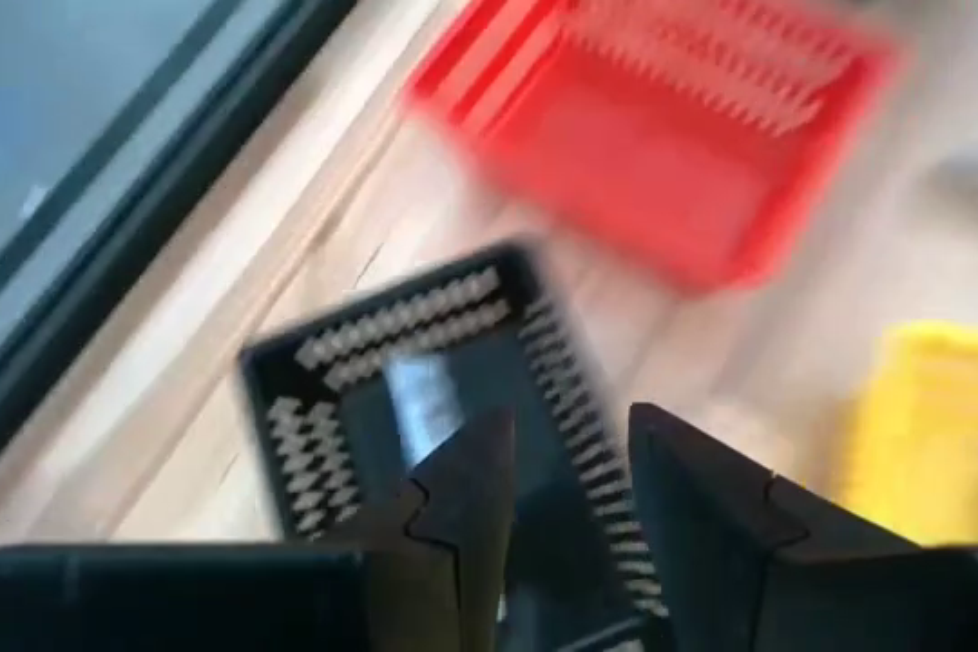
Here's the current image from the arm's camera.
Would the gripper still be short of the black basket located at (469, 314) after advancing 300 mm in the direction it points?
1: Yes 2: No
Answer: 2
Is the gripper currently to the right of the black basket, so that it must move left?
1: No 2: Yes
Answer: 2
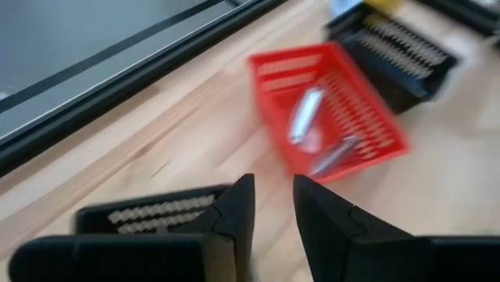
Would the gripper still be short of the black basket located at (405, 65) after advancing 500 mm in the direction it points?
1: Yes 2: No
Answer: 2
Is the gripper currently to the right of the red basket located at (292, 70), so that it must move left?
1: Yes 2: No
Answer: 2
